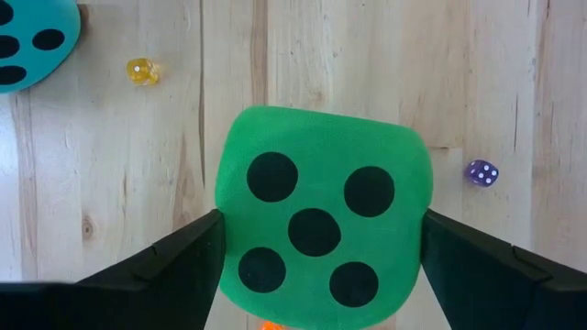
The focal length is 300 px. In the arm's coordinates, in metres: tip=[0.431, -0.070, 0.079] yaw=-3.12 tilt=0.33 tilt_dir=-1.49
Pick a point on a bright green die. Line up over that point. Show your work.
Bright green die: pixel (321, 215)
Spot straight below the gripper: (323, 219)
Gap right in the picture ~ -0.001 m
Gap up in the picture ~ 0.004 m
Picture right, in the arm's axes = (cos(yaw), sin(yaw)) = (cos(-3.12), sin(-3.12)) = (-1.000, -0.022)
Picture up, in the arm's axes = (-sin(yaw), cos(yaw)) = (0.022, -1.000)
Move = gap right * picture right + gap up * picture up = -0.001 * (-1.000, -0.022) + 0.004 * (0.022, -1.000) = (0.001, -0.004) m
New position = tip + move = (0.431, -0.070) + (0.001, -0.004) = (0.432, -0.074) m
Distance to move = sqrt(0.001**2 + (-0.004)**2) = 0.004 m
Lined up already (within 0.02 m)? 0.004 < 0.02, so yes
